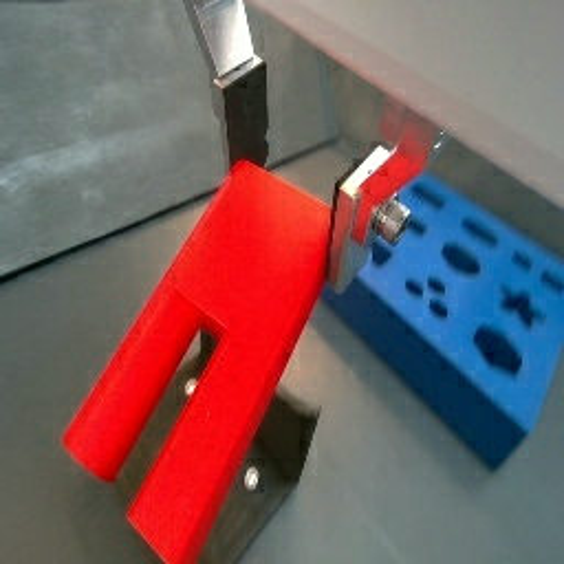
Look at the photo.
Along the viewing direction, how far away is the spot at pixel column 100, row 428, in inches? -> 4.2 in.
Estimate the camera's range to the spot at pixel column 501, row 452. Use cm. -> 27.9 cm.
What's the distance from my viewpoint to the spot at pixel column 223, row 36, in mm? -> 129 mm.
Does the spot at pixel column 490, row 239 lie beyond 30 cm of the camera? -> Yes.
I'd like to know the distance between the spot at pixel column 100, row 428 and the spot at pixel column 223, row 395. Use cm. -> 4.0 cm.
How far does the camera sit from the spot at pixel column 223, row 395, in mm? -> 105 mm.
